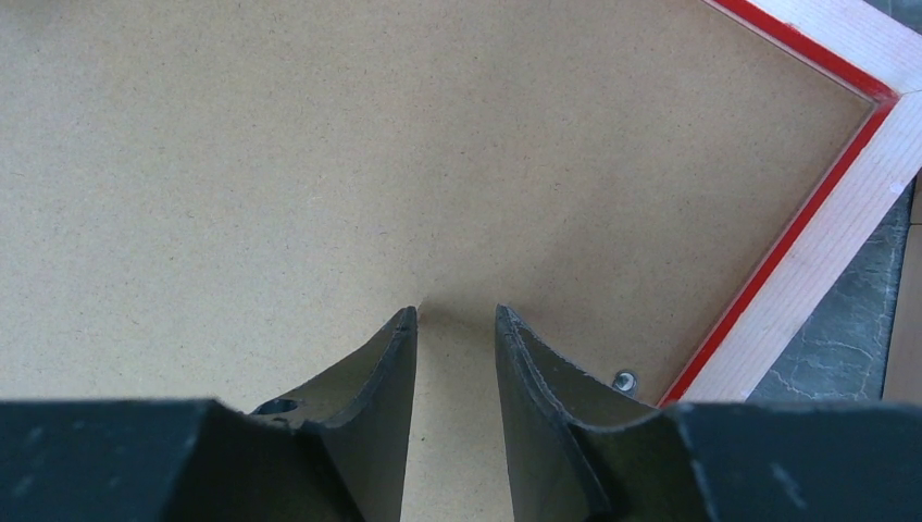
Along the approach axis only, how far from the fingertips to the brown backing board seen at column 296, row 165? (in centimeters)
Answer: 4.3
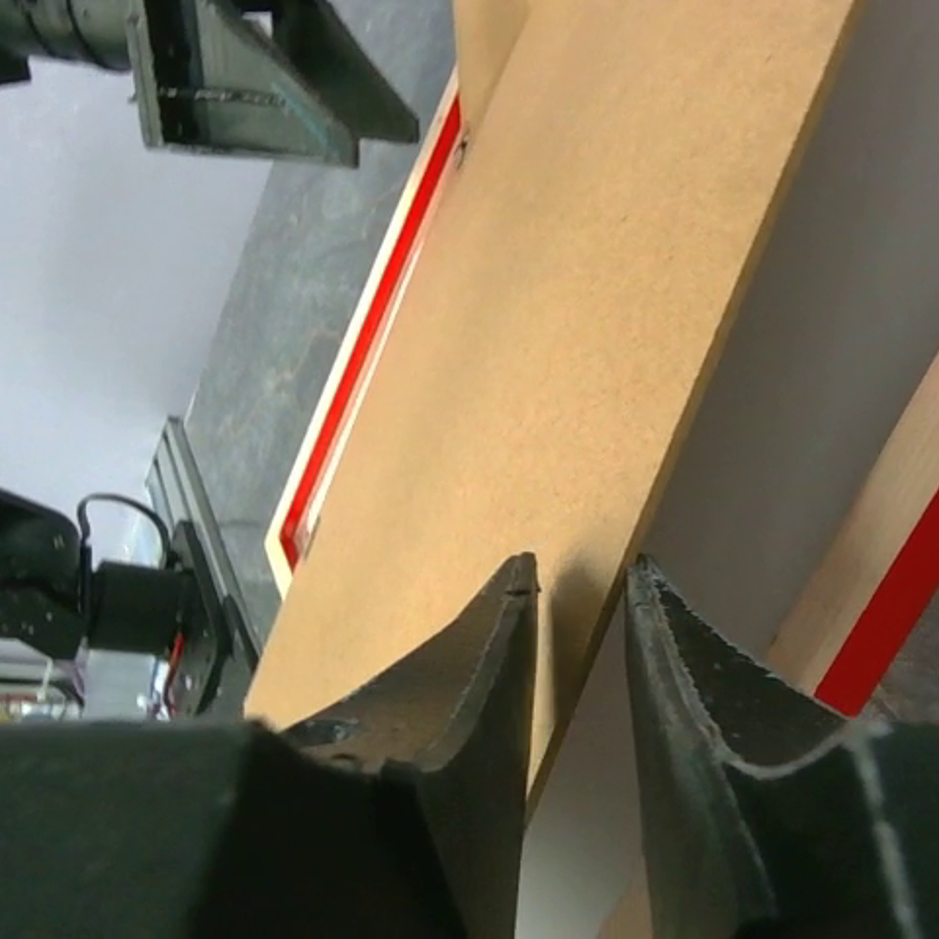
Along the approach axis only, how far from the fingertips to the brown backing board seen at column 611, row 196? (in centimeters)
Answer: 9.3
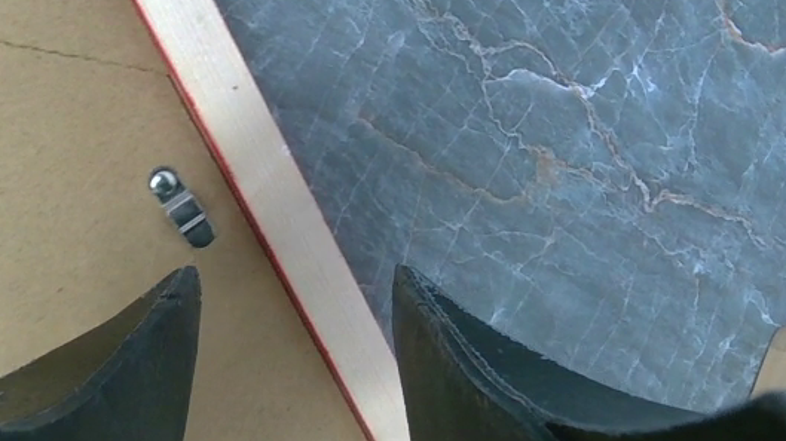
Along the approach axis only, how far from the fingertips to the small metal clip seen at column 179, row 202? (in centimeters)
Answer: 2.0
